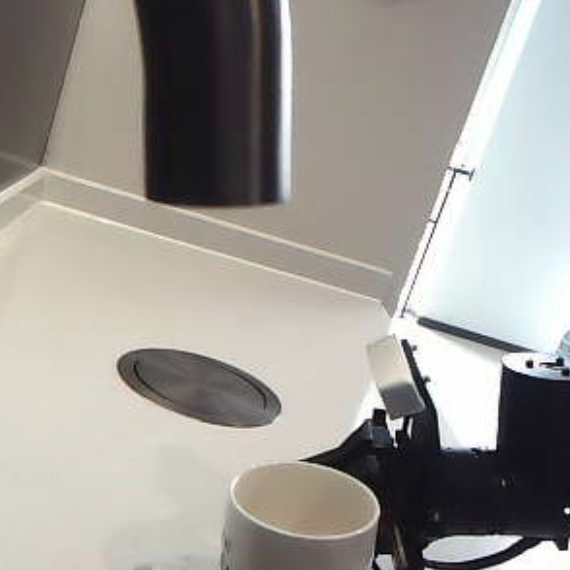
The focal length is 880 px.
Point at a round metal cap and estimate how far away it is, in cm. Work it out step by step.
Pixel: (194, 386)
Endpoints: (119, 360), (279, 413)
Size in pixels = √((279 − 119)² + (413 − 360)²) = 169 px
Actual size ≈ 16.6 cm
Distance = focal length × actual size / size in pixels = 880 × 16.6 / 169 = 86.4 cm
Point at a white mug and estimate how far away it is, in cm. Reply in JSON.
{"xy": [303, 518], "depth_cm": 52.3}
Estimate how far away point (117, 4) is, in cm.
130.7
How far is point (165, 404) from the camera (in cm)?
80.4
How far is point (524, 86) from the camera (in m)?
4.27
